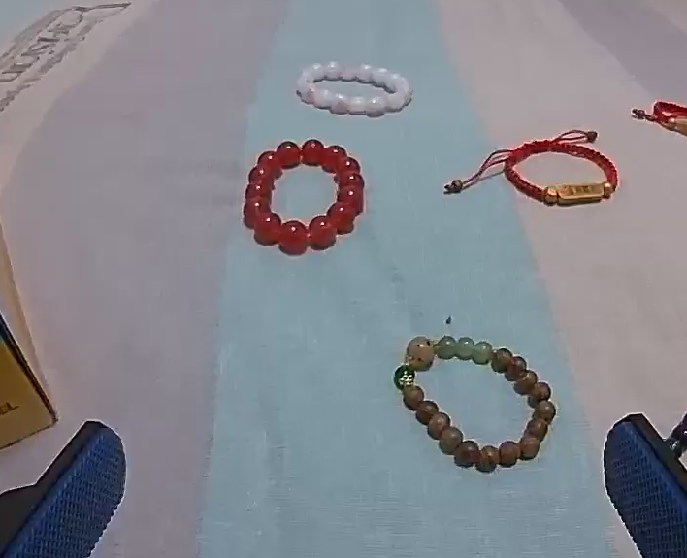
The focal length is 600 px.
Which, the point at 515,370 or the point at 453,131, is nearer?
the point at 515,370

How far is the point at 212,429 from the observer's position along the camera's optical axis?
0.215 m

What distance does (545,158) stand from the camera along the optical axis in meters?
0.330

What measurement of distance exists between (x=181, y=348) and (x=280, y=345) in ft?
0.136

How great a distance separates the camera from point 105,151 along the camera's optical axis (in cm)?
34.0

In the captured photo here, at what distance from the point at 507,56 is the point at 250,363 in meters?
0.350

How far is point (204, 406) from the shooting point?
0.222 meters

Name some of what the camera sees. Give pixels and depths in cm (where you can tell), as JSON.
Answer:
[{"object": "striped bed sheet", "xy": [367, 260], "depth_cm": 27.7}, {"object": "red bead bracelet", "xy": [306, 194]}, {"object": "white bead bracelet", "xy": [354, 87]}, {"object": "green-brown bead bracelet", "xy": [475, 403]}]

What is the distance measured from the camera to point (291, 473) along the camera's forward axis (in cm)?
20.4

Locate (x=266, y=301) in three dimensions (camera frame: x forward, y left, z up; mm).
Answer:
(259, 34, -10)

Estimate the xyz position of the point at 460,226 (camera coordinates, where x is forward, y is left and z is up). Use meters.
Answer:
(0.291, -0.058, 0.026)

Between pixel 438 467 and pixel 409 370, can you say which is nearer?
pixel 438 467

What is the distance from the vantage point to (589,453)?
0.206m

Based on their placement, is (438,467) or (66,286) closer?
(438,467)

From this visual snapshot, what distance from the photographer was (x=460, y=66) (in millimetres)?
431

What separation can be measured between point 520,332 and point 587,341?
1.21 inches

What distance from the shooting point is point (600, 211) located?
30.1 centimetres

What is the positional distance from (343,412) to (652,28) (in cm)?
57.1
